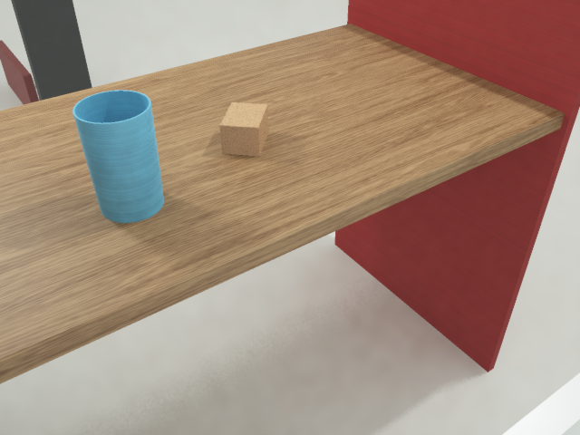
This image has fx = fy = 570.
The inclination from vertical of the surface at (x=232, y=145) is 0°.
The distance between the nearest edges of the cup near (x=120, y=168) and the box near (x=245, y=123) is 119 millimeters.
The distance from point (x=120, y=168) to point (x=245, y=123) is 213 millimeters.
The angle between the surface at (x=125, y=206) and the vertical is 2°.
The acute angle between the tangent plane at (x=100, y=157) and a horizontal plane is 88°.
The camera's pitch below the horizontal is 37°.
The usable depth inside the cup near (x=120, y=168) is 132 millimeters.
